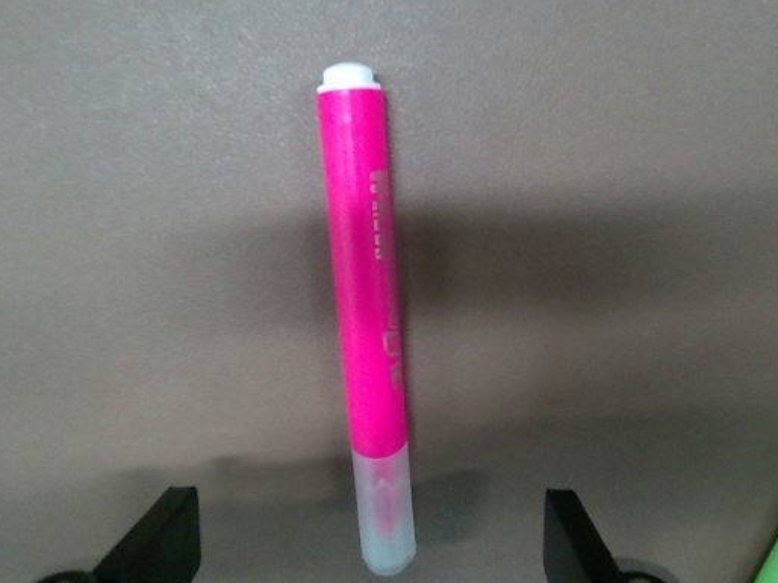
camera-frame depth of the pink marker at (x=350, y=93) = 5 in
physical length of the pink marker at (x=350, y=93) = 5 in
